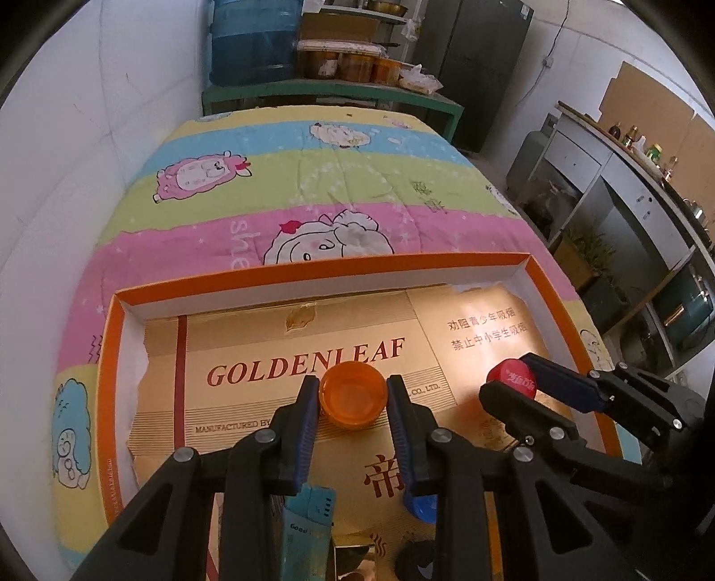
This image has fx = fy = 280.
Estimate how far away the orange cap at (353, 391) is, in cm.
12.8
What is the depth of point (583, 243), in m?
0.90
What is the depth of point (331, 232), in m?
0.21
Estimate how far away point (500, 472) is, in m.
0.06
